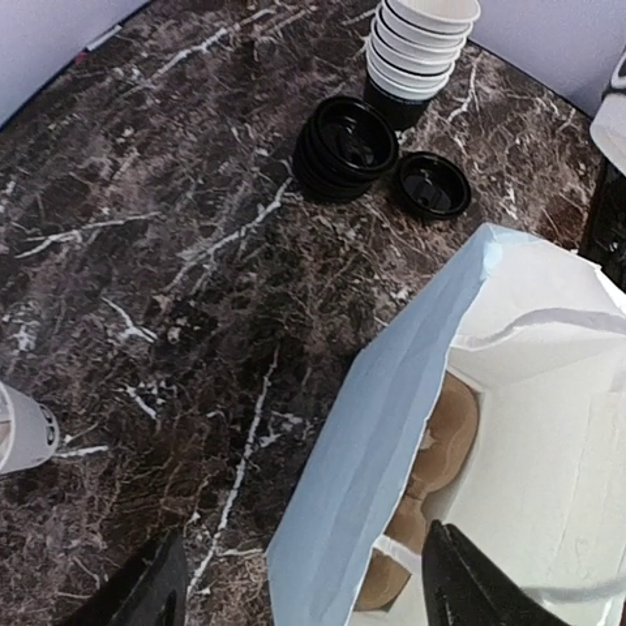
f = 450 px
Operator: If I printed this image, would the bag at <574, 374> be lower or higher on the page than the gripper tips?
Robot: higher
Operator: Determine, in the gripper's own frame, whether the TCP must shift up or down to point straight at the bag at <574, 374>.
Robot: down
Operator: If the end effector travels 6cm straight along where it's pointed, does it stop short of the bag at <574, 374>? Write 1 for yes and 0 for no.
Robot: 1
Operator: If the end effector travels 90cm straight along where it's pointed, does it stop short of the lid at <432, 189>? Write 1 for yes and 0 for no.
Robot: 0
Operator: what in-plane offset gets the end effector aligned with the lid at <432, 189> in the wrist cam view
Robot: right: 14.6cm, then up: 2.4cm
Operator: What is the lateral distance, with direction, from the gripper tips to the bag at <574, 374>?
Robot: right: 16.5cm
